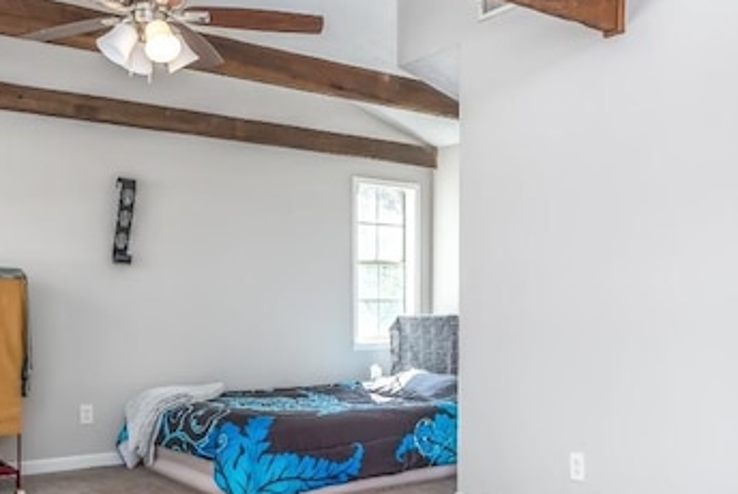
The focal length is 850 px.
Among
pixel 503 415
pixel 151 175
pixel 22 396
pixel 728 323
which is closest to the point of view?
pixel 728 323

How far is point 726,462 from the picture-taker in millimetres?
2974

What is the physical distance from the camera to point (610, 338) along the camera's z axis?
343cm

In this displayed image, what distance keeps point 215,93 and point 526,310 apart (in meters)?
3.17

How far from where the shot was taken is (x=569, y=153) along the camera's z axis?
3.66m

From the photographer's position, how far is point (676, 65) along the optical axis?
324cm

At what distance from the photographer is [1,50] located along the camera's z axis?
5.22m

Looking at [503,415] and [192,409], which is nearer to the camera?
[503,415]

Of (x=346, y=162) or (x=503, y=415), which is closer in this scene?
(x=503, y=415)

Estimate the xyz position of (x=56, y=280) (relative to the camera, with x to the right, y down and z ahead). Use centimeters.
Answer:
(-195, 21, 533)

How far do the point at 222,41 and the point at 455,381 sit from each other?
254 cm

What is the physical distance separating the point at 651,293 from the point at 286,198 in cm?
357

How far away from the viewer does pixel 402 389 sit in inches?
220

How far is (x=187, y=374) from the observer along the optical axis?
5828 mm

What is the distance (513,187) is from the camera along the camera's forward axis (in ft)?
12.9

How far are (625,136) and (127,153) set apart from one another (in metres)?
3.46

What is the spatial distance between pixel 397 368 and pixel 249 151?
1939mm

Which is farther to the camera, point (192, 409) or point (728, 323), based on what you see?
point (192, 409)

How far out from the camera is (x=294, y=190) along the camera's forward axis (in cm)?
642

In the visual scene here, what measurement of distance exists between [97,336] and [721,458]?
3.91 metres

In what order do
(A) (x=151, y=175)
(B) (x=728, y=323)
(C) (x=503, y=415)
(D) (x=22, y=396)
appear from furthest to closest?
(A) (x=151, y=175) > (D) (x=22, y=396) > (C) (x=503, y=415) > (B) (x=728, y=323)

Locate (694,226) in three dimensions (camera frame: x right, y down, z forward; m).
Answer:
(1.20, -0.07, 3.14)

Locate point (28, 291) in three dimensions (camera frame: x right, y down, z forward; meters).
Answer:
(-2.09, 0.28, 5.23)
